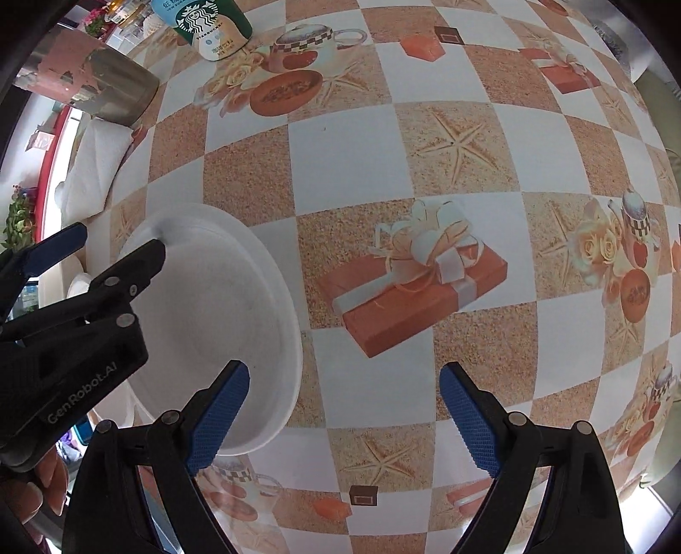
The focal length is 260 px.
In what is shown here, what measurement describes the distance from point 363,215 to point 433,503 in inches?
8.95

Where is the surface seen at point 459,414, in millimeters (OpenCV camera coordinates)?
(45, 49, 87)

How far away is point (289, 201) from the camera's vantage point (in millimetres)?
152

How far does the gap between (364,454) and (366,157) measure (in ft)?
0.646

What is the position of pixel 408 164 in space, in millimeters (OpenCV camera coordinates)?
(38, -75, 140)

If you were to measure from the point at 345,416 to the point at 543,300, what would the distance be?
0.497ft

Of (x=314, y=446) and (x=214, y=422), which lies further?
(x=314, y=446)

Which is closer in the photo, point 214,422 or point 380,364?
point 214,422

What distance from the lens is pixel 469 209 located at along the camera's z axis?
0.137m

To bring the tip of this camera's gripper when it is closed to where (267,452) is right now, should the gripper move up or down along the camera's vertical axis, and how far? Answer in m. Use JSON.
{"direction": "down", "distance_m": 0.090}

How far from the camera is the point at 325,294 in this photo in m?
0.154

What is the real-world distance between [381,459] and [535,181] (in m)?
0.218

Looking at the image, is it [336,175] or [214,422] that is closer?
[214,422]

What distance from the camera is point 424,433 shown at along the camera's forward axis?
5.98 inches

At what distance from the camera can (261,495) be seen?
17.8cm

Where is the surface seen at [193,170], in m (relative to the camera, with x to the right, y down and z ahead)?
(-0.116, -0.092, 0.162)

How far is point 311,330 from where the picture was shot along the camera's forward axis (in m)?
0.157

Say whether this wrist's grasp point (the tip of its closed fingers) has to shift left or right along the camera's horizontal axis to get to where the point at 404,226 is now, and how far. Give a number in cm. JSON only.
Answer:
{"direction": "right", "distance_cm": 3.3}

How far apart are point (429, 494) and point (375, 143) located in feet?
0.841

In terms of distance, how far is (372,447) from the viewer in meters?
0.158

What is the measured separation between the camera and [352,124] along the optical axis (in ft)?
0.468

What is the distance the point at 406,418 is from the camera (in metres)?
0.153

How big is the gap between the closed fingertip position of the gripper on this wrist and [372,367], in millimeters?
30

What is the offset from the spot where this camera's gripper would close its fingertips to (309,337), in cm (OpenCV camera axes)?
(-2.2, -0.8, 2.8)

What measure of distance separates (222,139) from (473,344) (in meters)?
0.224
